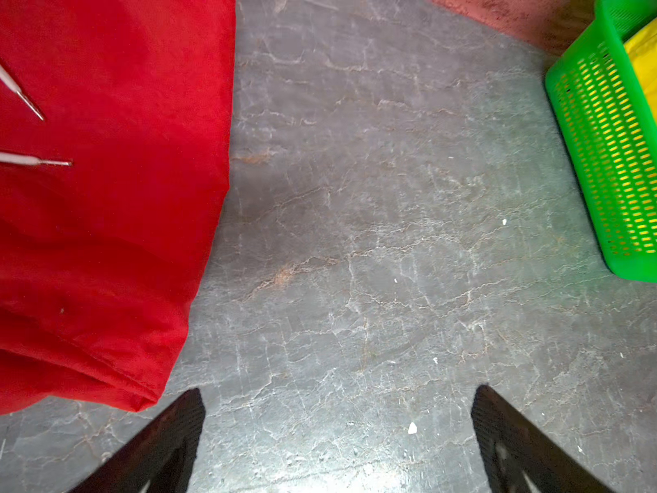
<question>Looking at this photo, is the surface at x=431, y=396 or the surface at x=28, y=85 farther from where the picture was taken? Tell me briefly.</question>
<answer>It would be the surface at x=431, y=396.</answer>
<question>Could you check if the surface at x=613, y=429 is closer to the camera than 0.2 m? Reply YES or NO.</question>
<answer>NO.</answer>
<question>Not the pixel distance, the real one: how far is the surface at x=247, y=197 from the surface at x=623, y=398? Tell me briefly.</question>
<answer>About 0.498 m.</answer>
<question>Can you tell me whether the surface at x=247, y=197 or the surface at x=376, y=123 is closer to the camera? Tell me briefly.</question>
<answer>The closer one is the surface at x=247, y=197.</answer>
<question>How far would I have to move to get from the surface at x=613, y=429 to the surface at x=431, y=396 in a straight line? Tell me briefly.</question>
<answer>Best guess: 0.262 m.</answer>
<question>Work out how far the surface at x=623, y=398 is from the camera's viewpoint. Tell me briefly.</question>
<answer>Close to 0.334 m.</answer>
<question>Distance from the surface at x=28, y=85 to the surface at x=382, y=69? Tell me briefly.</question>
<answer>About 0.301 m apart.</answer>
<question>Tell me the distance from the camera to the surface at x=382, y=69. Tell me briefly.</question>
<answer>It's roughly 0.315 m from the lens.</answer>
